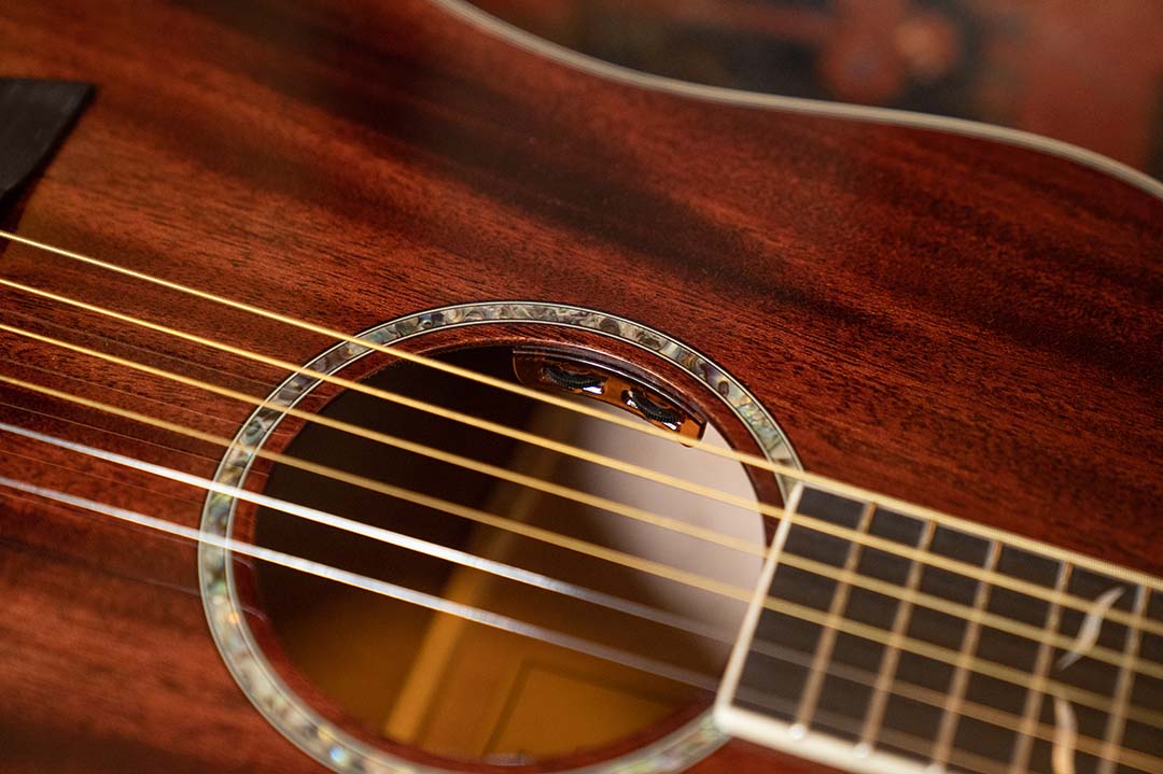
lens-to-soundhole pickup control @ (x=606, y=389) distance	0.350 meters.
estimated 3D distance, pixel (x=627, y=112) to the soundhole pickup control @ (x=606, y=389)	0.065 meters.
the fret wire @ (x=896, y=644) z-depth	0.303 meters.
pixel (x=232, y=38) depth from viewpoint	0.375 meters.
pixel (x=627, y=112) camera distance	0.365 meters.
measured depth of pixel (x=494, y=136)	0.362 meters.
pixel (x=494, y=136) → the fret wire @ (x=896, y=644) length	0.145 meters.
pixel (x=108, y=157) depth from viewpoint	0.361 meters.
